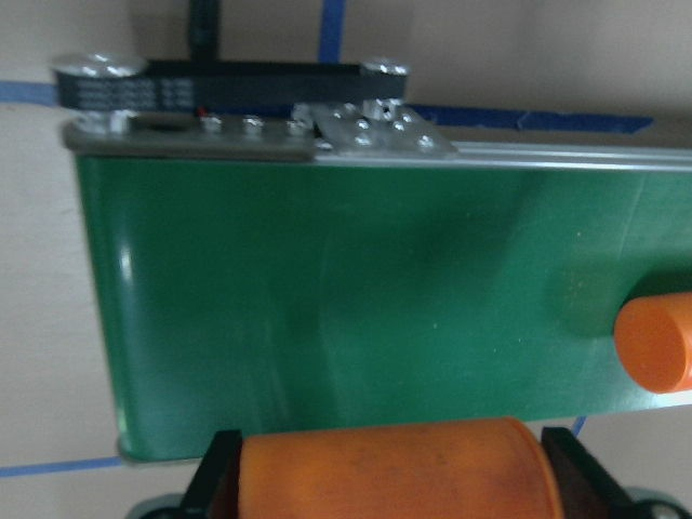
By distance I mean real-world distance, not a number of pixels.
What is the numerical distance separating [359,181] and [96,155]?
87 mm

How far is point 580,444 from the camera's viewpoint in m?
0.130

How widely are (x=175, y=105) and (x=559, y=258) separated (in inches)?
6.56

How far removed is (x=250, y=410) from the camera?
0.741 ft

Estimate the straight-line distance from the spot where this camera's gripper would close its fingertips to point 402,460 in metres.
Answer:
0.025

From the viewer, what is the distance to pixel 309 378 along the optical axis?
0.223 meters

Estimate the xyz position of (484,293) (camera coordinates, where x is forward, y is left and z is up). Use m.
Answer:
(0.220, -0.060, -0.014)

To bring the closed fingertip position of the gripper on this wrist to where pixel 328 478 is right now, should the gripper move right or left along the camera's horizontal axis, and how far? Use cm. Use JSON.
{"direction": "left", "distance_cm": 1.8}

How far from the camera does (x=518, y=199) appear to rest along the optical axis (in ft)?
0.655

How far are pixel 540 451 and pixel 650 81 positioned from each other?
227mm

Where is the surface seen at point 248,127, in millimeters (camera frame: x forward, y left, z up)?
(175, 35, 47)

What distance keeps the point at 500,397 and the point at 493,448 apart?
0.126 metres

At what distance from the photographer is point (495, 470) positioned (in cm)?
13.4

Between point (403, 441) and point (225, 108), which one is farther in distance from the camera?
point (225, 108)

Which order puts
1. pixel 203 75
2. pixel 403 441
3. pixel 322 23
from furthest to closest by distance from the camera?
1. pixel 322 23
2. pixel 203 75
3. pixel 403 441

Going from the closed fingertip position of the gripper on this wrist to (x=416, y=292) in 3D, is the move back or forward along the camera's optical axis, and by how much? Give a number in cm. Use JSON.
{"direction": "forward", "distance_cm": 5.2}

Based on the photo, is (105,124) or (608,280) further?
(608,280)

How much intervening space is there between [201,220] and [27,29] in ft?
0.361

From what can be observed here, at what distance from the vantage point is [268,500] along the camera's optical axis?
0.422ft

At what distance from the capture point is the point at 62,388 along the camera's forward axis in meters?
0.294

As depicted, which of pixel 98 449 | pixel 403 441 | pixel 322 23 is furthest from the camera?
pixel 98 449

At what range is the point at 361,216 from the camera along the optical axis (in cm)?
18.9

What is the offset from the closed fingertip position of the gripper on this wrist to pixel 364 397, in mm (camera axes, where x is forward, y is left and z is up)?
(76, 5, -7)

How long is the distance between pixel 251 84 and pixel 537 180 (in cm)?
11.4

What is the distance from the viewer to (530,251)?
0.214 meters

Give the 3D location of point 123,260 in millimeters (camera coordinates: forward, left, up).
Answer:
(179, 80, 1)
